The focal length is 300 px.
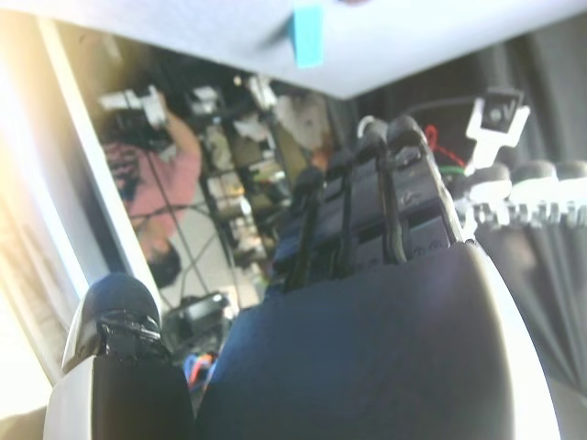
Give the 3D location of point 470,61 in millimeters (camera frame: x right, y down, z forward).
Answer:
(353, -387, 673)

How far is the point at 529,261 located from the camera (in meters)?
0.721

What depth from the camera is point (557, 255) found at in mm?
693

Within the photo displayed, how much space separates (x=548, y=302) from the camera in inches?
28.36

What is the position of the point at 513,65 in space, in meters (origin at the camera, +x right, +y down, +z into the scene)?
(0.430, -0.364, 0.644)

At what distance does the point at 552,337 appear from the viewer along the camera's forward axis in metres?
0.733

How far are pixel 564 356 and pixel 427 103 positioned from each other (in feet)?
2.317

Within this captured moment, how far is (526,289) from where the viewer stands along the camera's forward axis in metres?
0.736

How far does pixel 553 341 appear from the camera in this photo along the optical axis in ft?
2.407

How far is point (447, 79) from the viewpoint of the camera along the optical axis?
27.68 inches

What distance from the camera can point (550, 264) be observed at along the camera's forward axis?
0.702m

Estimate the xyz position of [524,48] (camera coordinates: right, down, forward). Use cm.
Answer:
(44.5, -39.4, 62.8)

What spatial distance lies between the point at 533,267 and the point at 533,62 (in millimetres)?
456

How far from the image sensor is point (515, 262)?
735mm

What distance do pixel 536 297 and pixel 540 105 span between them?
443 millimetres
